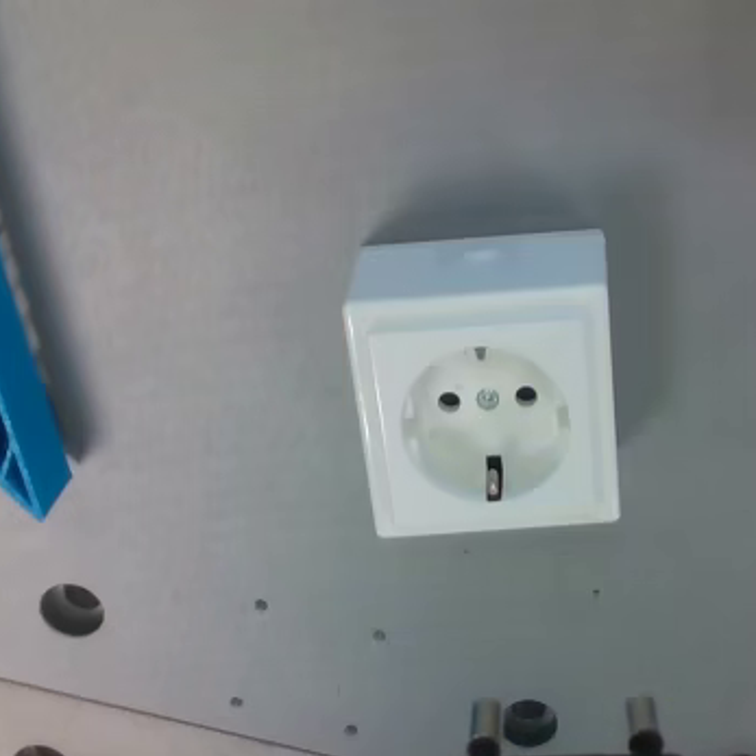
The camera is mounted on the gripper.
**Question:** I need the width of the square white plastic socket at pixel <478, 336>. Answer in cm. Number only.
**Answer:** 5.9

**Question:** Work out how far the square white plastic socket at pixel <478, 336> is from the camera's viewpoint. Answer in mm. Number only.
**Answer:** 298

